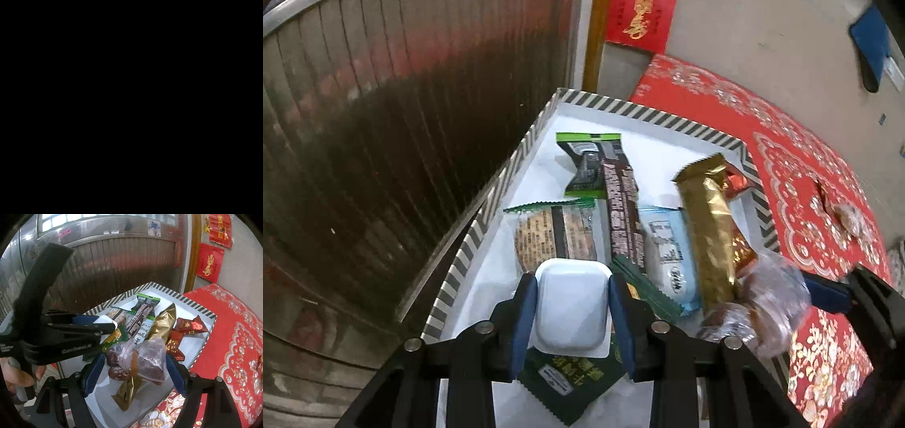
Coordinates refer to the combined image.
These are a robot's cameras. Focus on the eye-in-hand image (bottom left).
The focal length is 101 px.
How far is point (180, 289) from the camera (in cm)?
67.0
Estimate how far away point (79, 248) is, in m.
0.22
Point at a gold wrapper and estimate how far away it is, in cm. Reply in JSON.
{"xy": [163, 324], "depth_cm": 15.9}
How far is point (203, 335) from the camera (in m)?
0.19
